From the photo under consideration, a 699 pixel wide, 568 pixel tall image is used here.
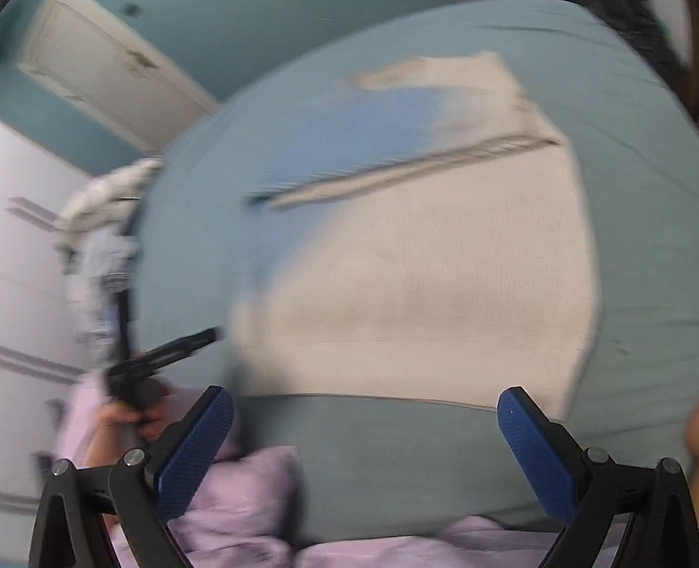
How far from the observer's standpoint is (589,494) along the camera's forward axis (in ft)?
0.141

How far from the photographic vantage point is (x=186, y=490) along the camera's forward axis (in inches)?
2.65

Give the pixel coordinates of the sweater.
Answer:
(426,270)

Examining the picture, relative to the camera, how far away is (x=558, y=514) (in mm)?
52

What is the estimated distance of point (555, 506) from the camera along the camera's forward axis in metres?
0.054

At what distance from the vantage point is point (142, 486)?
0.172 ft

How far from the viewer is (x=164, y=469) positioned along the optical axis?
0.061 metres

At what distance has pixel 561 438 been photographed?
6.8 centimetres
